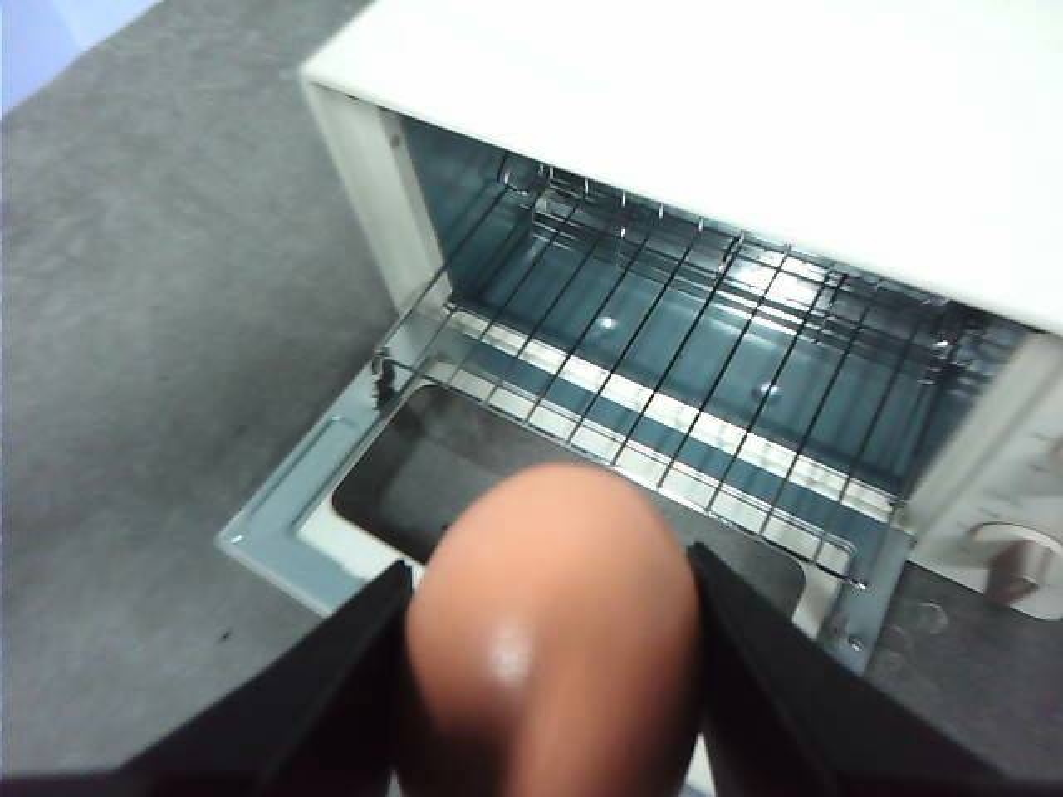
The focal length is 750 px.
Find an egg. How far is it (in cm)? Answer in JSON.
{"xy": [552, 679], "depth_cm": 8.7}
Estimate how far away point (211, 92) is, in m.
0.64
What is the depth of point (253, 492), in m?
0.44
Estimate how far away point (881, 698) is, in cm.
7.7
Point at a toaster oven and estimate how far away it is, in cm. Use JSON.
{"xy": [851, 414], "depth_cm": 40.2}
